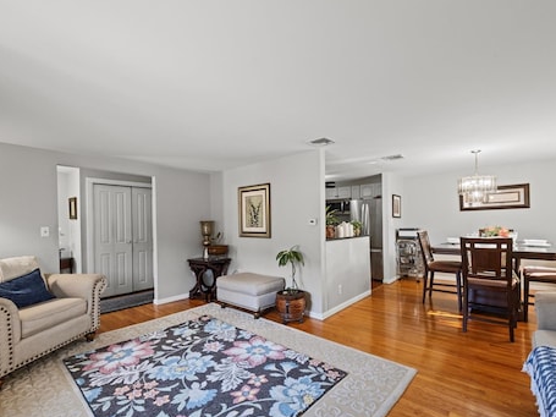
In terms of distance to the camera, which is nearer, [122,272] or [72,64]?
[72,64]

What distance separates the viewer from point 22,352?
7.40ft

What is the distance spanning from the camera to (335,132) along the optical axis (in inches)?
119

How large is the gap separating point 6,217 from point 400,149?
4741 mm

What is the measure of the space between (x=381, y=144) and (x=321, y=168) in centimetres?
78

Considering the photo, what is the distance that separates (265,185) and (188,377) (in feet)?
9.18

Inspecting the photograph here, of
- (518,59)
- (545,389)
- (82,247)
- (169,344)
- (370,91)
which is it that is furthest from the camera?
(82,247)

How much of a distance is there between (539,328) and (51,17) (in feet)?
11.0

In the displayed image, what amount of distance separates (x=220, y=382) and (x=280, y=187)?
2.67 m

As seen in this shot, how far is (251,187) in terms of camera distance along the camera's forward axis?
4.60 meters

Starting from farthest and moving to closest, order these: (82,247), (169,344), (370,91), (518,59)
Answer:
1. (82,247)
2. (169,344)
3. (370,91)
4. (518,59)

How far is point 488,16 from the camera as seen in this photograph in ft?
4.27

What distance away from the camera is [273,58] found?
164 centimetres

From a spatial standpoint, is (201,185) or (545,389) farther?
(201,185)

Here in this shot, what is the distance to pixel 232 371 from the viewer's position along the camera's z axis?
2309mm

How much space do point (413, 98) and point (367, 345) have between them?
2280mm

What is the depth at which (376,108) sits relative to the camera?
7.77ft

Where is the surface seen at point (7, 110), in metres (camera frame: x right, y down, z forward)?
(-2.14, -0.77, 2.36)

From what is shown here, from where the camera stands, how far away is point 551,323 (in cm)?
186

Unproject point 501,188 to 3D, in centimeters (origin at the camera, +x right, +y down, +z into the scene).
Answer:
(404, -34, 501)

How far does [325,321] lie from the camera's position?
3527mm

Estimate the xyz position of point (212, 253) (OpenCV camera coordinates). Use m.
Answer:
(-1.09, 0.77, 4.75)

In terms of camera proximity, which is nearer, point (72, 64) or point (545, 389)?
point (545, 389)
